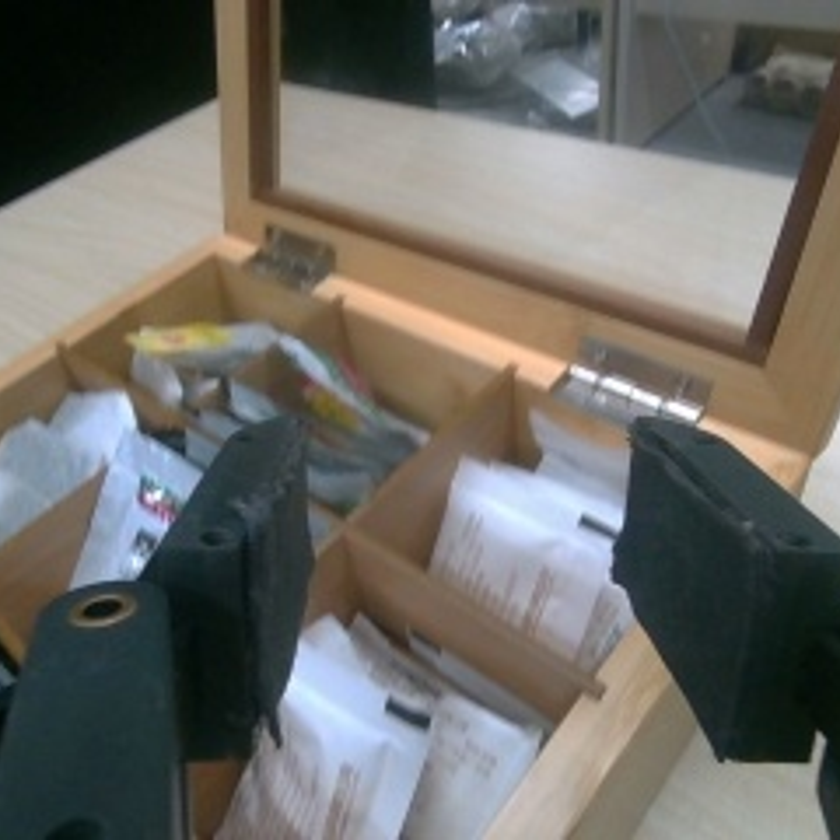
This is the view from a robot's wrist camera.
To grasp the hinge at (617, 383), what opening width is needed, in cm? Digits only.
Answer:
1.8
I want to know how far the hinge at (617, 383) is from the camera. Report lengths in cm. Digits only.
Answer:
20.6
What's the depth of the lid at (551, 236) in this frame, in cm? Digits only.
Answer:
22.1
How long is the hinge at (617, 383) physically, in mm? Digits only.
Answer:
36
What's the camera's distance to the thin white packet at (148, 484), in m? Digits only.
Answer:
0.206
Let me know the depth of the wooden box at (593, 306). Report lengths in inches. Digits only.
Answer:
8.2
